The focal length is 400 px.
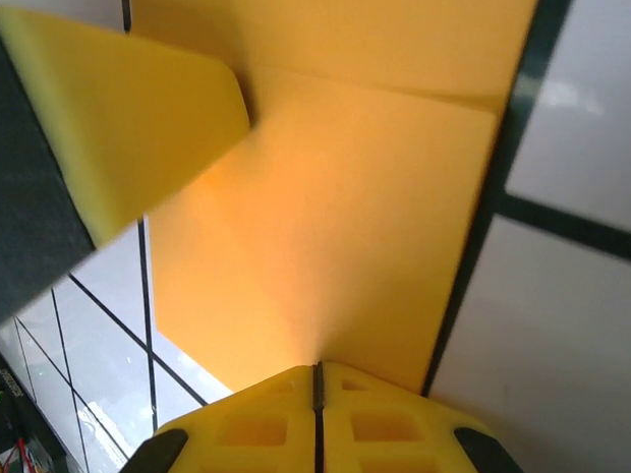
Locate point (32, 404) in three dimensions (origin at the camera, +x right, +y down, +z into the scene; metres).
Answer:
(-0.260, 0.154, 0.361)

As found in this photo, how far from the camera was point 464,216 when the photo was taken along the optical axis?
0.205 ft

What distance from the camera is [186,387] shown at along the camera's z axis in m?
0.145

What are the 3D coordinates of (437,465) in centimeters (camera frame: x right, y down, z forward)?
(1.7, 3.2, 5.6)

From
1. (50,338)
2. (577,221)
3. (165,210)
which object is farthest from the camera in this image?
(50,338)

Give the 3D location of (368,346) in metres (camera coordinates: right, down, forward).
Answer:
(0.011, 0.023, 0.083)

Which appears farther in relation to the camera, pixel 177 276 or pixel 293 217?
pixel 177 276

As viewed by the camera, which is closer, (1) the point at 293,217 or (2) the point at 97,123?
(2) the point at 97,123

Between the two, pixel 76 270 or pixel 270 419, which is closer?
pixel 270 419

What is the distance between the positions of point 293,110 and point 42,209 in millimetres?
46

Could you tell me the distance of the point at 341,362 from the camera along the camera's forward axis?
8.9 cm

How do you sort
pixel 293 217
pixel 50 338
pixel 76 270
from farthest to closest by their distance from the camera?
pixel 50 338
pixel 76 270
pixel 293 217

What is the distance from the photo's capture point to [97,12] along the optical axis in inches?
4.41

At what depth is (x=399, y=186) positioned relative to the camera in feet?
0.225

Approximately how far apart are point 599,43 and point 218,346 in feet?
0.370

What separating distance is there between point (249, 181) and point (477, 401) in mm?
64

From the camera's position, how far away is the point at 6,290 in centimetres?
5.9

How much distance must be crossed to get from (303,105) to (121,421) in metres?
0.204

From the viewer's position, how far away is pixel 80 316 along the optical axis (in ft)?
0.657

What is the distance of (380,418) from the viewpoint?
0.232 ft

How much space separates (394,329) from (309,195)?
1.22 inches

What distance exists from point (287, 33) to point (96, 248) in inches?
1.99

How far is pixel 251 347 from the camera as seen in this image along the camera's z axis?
110 mm
